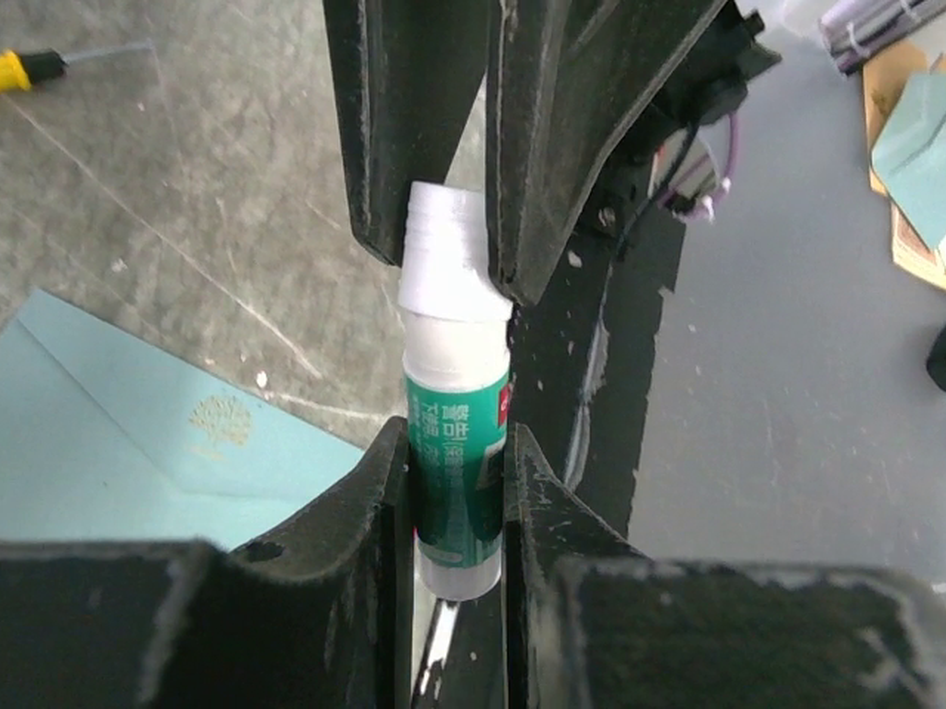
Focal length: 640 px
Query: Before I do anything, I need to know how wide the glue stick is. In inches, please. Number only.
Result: 0.7
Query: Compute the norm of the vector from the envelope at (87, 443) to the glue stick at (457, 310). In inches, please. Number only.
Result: 11.4
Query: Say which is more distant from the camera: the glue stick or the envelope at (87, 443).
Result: envelope
